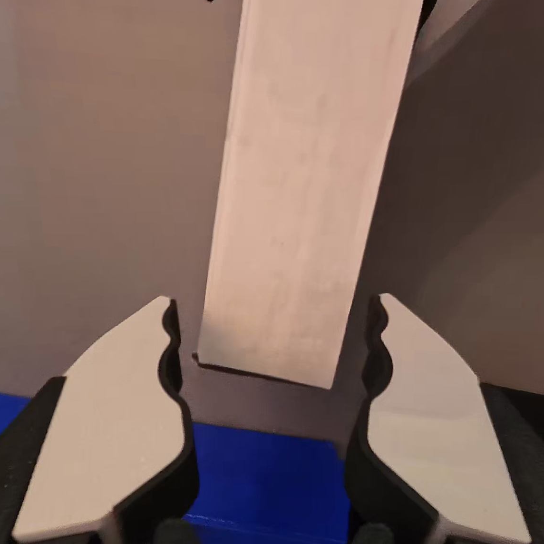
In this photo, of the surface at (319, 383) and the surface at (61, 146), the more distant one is the surface at (61, 146).
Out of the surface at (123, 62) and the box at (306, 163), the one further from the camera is the surface at (123, 62).
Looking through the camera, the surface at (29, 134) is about 0.254 m away.
